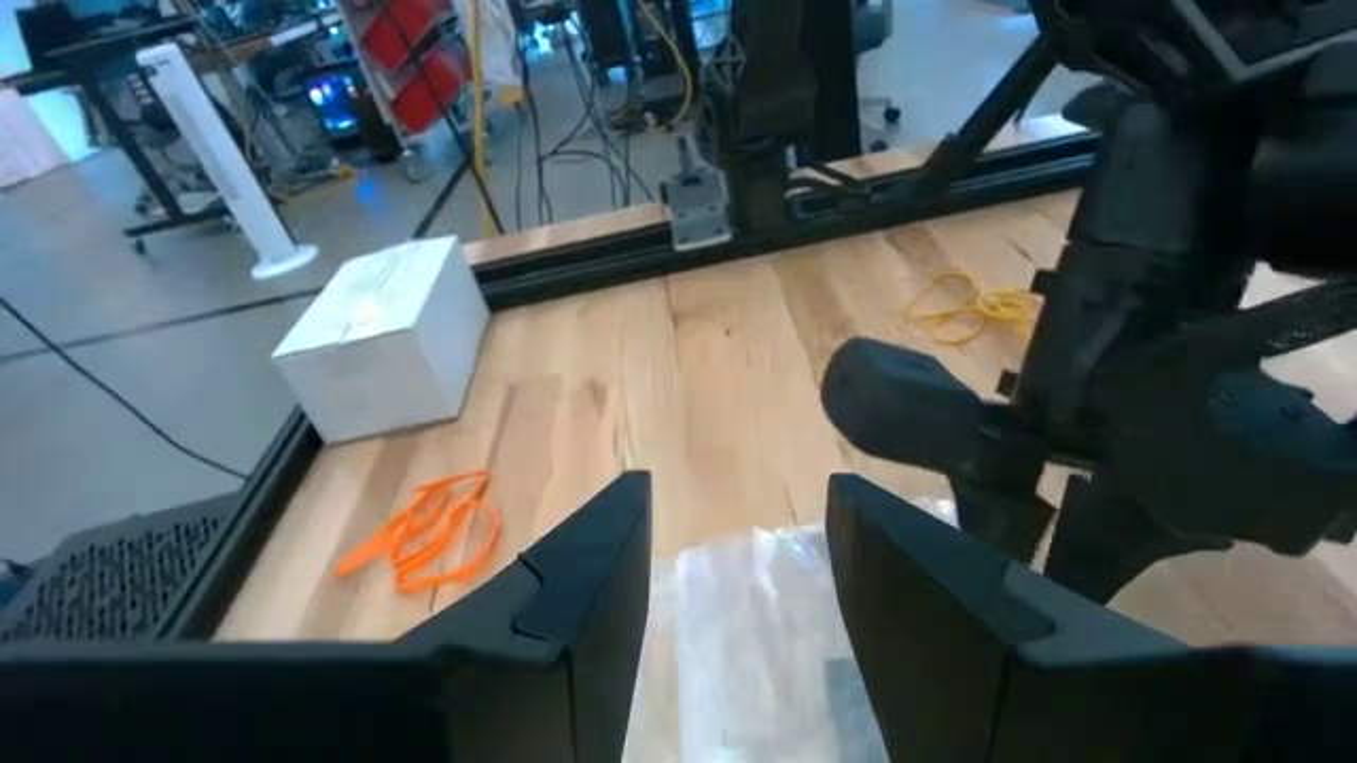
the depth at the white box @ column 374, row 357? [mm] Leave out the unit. 459
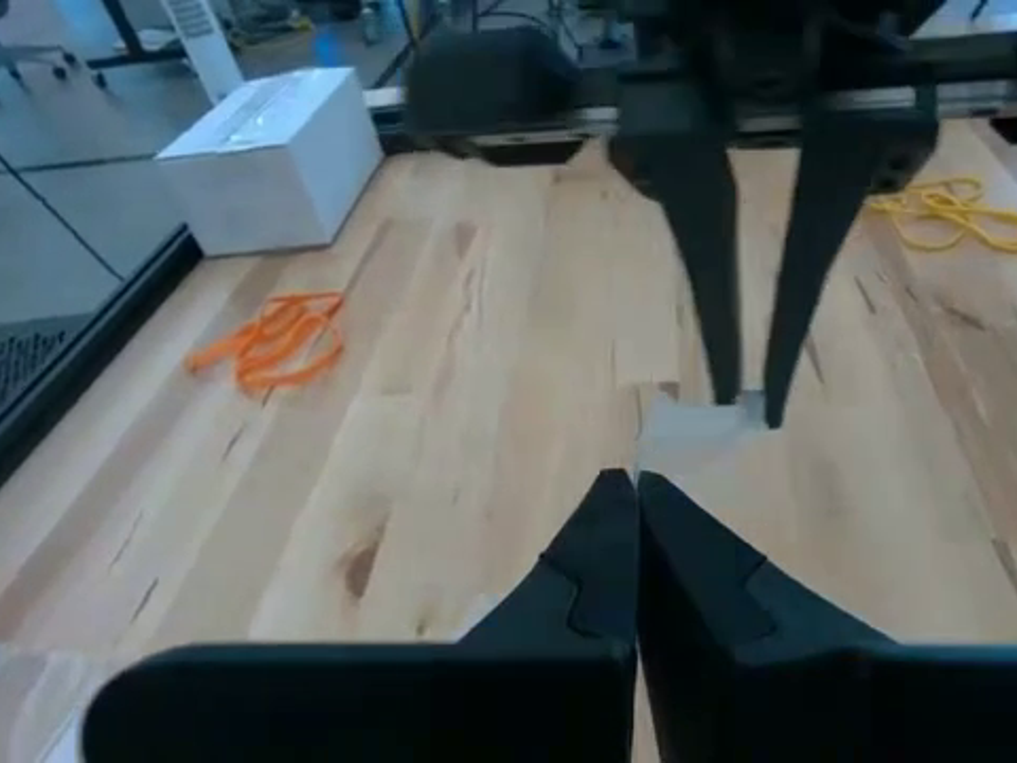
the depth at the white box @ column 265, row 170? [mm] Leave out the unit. 465
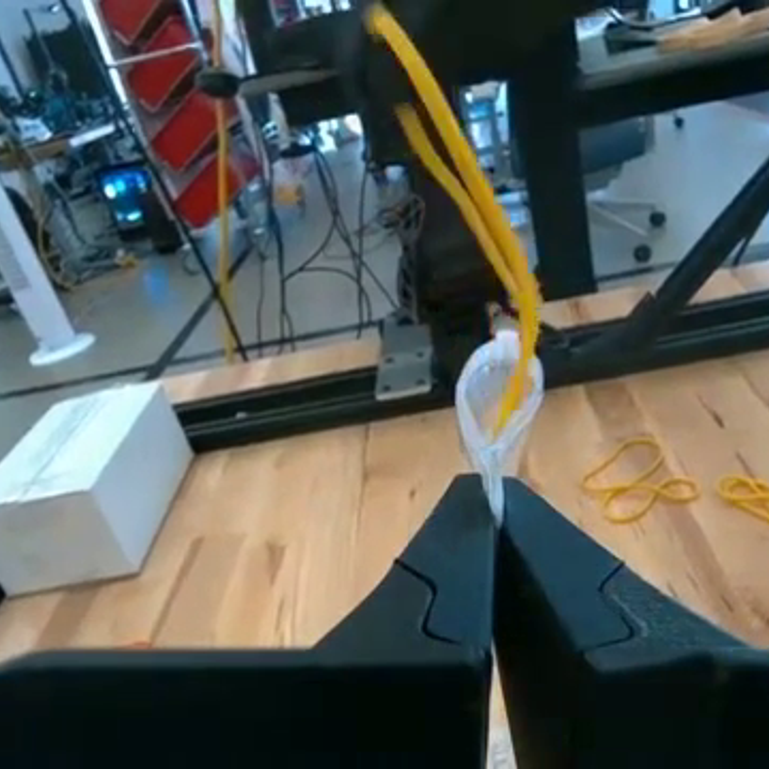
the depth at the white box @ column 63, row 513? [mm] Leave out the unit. 466
